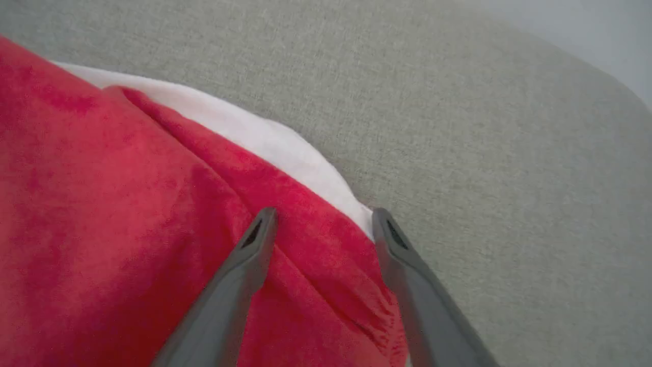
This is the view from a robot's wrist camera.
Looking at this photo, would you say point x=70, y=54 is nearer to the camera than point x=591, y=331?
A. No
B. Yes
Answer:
B
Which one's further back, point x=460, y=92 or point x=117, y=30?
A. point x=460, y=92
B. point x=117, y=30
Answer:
A
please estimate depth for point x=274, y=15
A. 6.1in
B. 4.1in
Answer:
A
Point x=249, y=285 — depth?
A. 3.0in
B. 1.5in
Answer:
A
